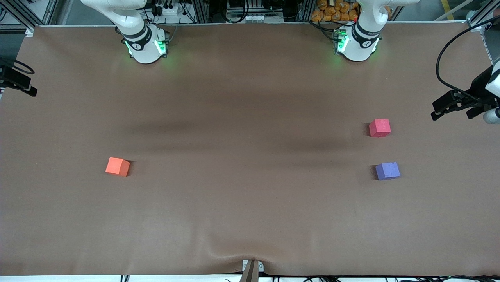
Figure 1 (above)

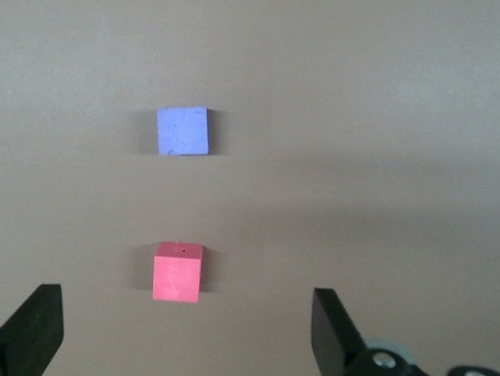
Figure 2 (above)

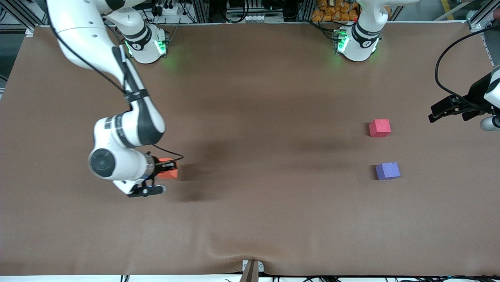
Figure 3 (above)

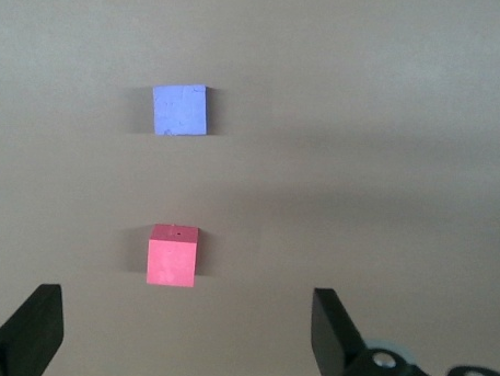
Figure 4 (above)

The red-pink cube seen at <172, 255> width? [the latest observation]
About 2.4 inches.
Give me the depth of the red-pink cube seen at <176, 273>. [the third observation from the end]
About 21.7 inches.
